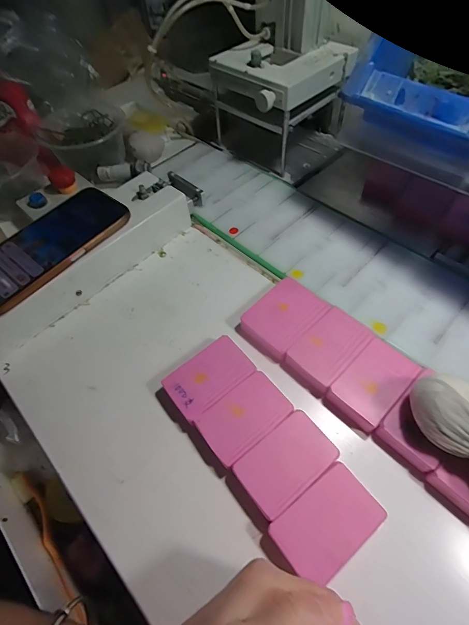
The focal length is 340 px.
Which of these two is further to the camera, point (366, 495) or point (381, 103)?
point (381, 103)

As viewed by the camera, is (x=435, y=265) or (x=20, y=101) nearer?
(x=435, y=265)

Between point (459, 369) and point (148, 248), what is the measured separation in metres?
0.33

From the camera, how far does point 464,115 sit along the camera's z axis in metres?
0.24

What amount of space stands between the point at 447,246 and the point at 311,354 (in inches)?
8.44

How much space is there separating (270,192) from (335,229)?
9.8 centimetres

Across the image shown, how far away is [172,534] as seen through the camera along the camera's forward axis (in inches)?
9.38

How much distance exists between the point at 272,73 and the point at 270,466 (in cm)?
40.7

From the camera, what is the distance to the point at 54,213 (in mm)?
358

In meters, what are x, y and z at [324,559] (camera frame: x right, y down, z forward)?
(0.056, 0.153, 0.208)

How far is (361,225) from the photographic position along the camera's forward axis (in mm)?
387

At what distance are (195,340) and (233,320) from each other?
43 millimetres

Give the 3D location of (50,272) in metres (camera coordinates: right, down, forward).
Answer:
(-0.169, -0.037, 0.309)

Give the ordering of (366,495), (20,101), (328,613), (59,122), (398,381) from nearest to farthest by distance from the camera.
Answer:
(328,613) < (366,495) < (398,381) < (20,101) < (59,122)

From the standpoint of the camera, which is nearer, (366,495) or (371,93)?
(366,495)

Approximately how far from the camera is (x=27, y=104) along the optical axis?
0.43 metres

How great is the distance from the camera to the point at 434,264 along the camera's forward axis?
347mm

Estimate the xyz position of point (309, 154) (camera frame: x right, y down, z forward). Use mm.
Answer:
(104, -218, 464)

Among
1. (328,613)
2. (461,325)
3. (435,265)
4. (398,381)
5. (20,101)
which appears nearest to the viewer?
(328,613)

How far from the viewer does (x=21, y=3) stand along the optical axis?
43.6 cm

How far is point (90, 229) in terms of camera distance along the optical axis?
33.0 cm

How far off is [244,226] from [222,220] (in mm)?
28

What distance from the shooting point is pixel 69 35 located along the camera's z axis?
0.44 meters
